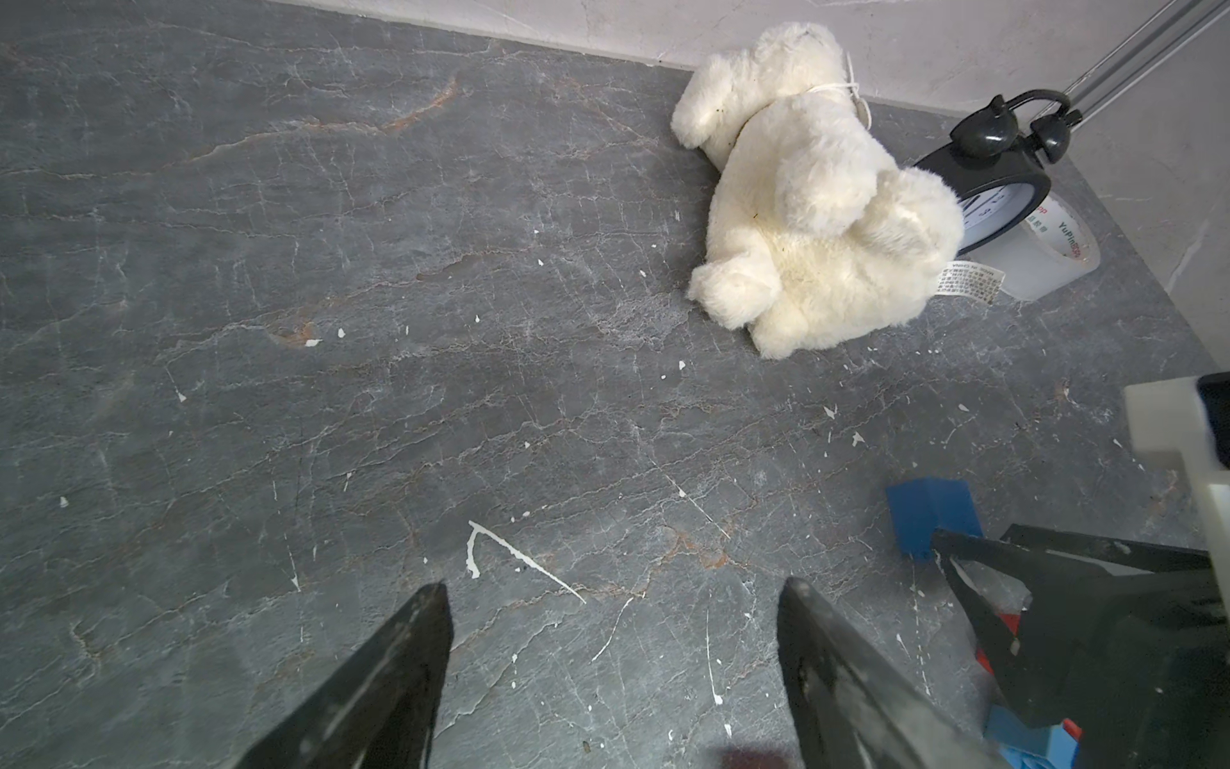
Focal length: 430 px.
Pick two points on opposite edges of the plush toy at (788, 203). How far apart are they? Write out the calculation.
Physical span ~ 22.2 cm
Edges: (692, 77), (882, 326)
Span in pixels = sqrt((882 - 692)**2 + (326 - 77)**2) = 313 px
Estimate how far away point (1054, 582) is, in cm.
16.1
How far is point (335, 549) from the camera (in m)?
0.202
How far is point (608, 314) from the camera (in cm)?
29.1
